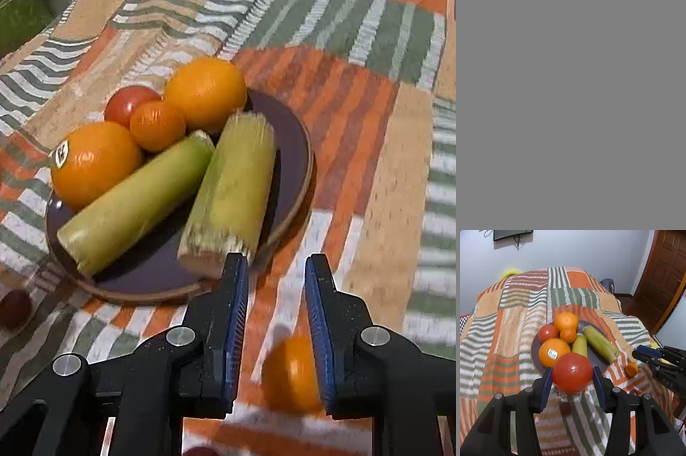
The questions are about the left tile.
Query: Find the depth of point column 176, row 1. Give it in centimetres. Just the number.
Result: 39.7
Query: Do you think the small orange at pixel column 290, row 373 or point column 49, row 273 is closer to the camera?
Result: small orange at pixel column 290, row 373
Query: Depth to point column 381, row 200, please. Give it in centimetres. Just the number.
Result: 20.5
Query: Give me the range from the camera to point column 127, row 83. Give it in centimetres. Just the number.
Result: 33.3
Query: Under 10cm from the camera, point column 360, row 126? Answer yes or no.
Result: No
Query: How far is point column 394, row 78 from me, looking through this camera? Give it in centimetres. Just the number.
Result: 29.5
